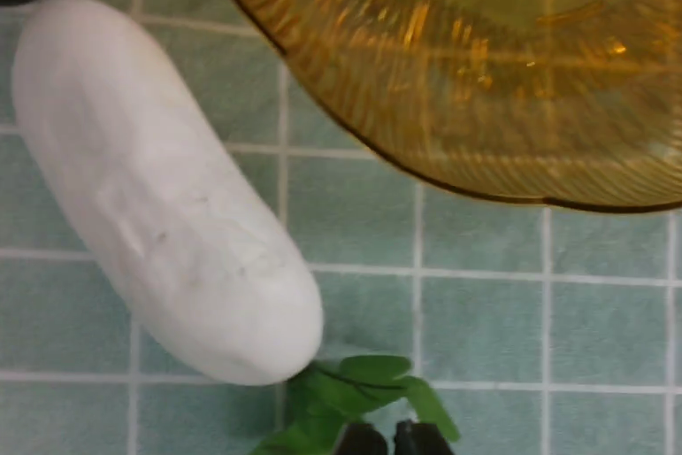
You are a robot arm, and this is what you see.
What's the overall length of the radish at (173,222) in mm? 123
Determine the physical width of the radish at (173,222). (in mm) 46
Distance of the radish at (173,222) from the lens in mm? 211
